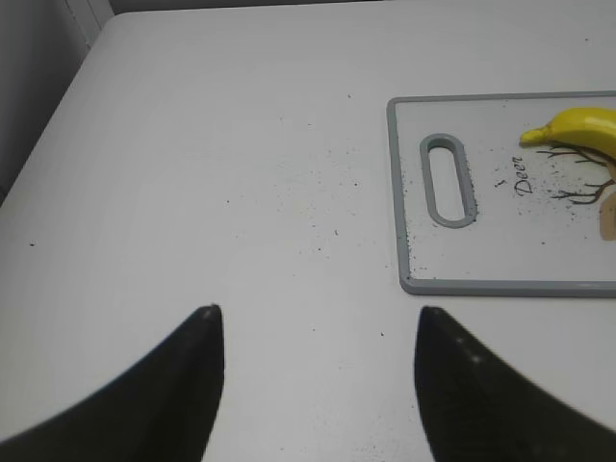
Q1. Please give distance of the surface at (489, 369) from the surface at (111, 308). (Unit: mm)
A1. About 350 mm apart.

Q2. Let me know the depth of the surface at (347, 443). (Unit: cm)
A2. I'd say 30.5 cm.

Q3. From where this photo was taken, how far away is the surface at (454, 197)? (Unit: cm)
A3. Somewhere near 41.6 cm.

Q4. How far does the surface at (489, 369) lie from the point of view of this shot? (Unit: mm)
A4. 87 mm.

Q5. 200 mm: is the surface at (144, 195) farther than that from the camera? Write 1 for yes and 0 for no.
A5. 1

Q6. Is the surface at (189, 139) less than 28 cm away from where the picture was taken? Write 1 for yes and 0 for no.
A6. 0

